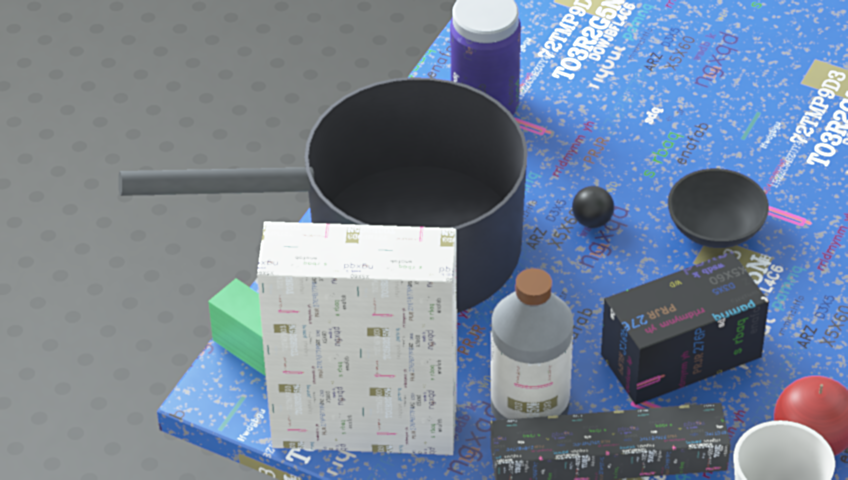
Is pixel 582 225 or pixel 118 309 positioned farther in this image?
pixel 118 309

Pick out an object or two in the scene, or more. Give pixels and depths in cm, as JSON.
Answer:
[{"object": "ball", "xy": [593, 207], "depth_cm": 235.6}]

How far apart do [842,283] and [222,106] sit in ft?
4.086

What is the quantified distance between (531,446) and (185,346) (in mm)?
1004

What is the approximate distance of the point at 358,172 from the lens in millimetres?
2417

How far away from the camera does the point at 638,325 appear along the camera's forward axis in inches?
86.61

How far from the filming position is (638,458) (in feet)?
7.099

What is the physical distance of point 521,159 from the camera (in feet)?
7.596

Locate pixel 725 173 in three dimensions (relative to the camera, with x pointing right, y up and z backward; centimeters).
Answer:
(28.2, 6.2, -239.2)

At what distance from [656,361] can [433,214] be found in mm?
298

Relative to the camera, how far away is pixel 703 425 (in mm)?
2176

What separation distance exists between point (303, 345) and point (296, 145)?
123.6cm

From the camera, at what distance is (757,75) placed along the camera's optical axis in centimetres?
252.3

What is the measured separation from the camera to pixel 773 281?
233.7 centimetres

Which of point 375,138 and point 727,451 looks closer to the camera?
point 727,451

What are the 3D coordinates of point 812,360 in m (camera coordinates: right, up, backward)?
(0.345, -0.107, -2.272)

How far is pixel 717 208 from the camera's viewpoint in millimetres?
2395

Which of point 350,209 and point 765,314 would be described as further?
point 350,209
